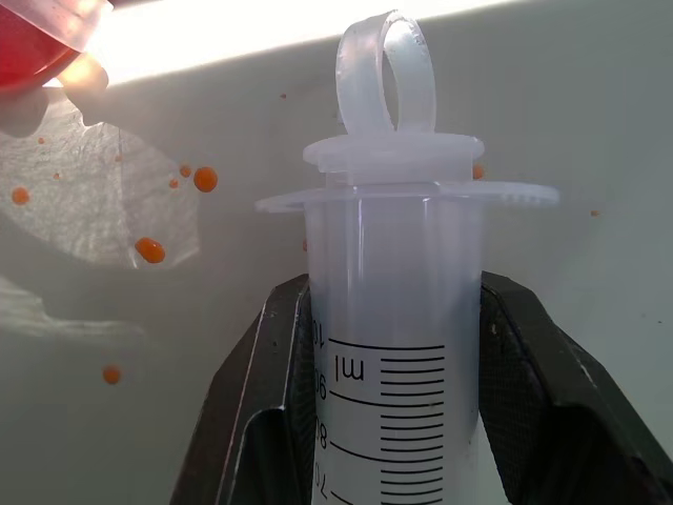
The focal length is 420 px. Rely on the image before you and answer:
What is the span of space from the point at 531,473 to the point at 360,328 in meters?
0.036

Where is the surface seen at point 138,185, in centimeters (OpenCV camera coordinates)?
(-5.2, -1.8, 11.2)

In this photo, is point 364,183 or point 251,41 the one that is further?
point 251,41

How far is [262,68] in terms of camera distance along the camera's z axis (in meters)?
0.107

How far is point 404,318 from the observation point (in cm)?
7.6

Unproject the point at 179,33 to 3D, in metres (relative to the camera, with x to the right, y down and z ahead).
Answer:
(-0.040, -0.058, 0.109)

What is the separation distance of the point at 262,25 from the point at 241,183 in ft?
0.136

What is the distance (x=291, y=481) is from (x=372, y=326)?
0.029 metres

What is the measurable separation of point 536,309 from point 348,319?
34 mm

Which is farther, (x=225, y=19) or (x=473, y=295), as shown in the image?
(x=225, y=19)

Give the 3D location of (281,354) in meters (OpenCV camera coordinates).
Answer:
(-0.008, 0.017, 0.068)

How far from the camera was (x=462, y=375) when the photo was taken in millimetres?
80

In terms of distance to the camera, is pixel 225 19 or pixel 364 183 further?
pixel 225 19

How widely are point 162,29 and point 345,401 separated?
0.104 m

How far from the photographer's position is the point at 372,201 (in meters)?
0.075

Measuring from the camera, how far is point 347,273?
3.10 inches

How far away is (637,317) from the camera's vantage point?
0.332 ft

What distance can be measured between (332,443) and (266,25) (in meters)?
0.102

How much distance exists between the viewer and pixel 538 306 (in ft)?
0.241

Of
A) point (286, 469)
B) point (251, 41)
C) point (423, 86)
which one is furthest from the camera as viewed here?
point (251, 41)

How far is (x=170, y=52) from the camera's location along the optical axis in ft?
0.359

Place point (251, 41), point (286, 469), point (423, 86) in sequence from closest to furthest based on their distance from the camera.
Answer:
point (286, 469) → point (423, 86) → point (251, 41)

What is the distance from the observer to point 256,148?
4.26 inches
